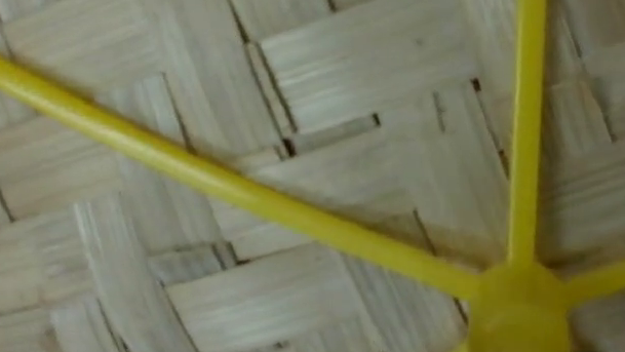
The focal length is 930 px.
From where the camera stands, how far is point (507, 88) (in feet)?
0.425

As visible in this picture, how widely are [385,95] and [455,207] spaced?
0.020m

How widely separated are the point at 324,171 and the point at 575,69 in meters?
0.040

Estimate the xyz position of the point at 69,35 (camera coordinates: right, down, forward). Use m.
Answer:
(-0.035, -0.020, 0.142)

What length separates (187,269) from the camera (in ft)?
0.490

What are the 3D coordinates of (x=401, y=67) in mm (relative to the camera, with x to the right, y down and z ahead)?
(13, -15, 131)

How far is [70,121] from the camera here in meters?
0.145

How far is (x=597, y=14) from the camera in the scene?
0.406ft

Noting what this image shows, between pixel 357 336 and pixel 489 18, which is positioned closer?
pixel 489 18

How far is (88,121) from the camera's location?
144 millimetres

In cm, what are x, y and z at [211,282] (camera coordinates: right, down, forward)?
(-1.6, 1.7, 14.9)

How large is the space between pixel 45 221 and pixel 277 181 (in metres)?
0.038

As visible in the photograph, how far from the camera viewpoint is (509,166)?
13.3 centimetres

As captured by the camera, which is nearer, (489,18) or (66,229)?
(489,18)

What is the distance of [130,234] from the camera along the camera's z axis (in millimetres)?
150

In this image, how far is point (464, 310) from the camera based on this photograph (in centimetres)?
14.3

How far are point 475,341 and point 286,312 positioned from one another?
0.031 meters

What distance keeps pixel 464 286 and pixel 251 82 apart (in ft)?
0.143

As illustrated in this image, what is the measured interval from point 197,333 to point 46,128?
39 mm

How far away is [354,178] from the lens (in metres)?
0.139
